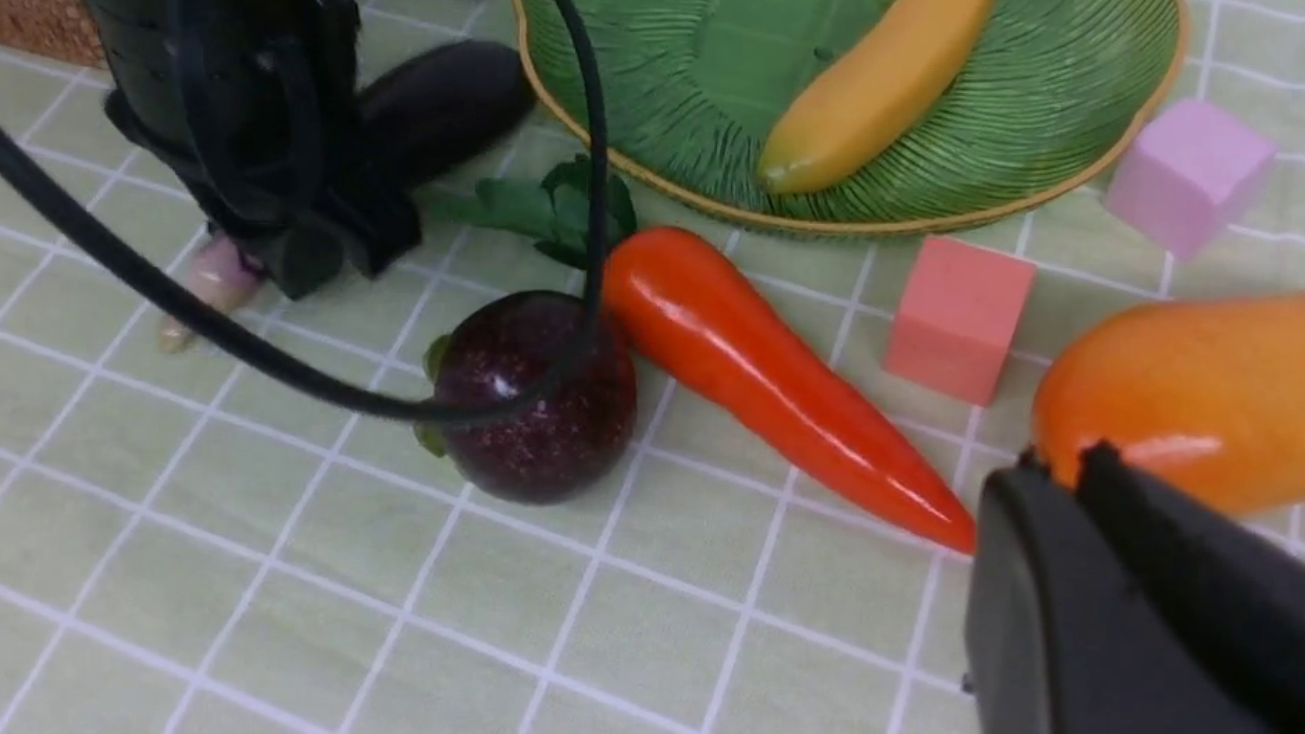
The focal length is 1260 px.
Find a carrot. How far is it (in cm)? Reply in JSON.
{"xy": [705, 328], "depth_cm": 39.7}
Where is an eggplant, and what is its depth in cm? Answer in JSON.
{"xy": [452, 99], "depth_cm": 45.9}
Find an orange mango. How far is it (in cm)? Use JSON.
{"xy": [1248, 395], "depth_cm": 34.7}
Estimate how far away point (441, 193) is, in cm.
47.0
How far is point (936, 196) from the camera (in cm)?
45.3
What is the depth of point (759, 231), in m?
0.457
